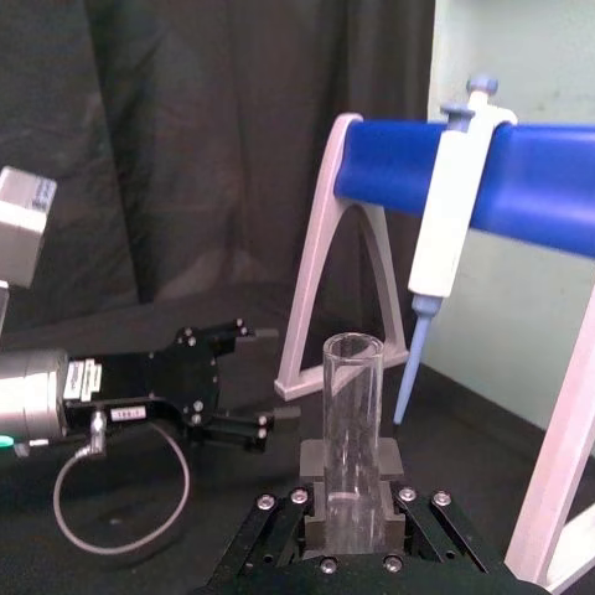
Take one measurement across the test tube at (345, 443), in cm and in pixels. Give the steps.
True span ~ 1.5 cm
Opposite edges: (324, 443), (377, 443)
Span in the image = 377 - 324 = 53 px
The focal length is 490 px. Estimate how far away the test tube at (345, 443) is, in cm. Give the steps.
Distance = focal length * true span / span in the image = 490 * 1.5 / 53 = 13.9 cm
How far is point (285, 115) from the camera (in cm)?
75.1
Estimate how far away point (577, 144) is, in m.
0.265
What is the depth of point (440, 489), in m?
0.394
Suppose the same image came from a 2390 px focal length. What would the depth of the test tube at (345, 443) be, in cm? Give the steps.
Distance = focal length * true span / span in the image = 2390 * 1.5 / 53 = 67.6 cm
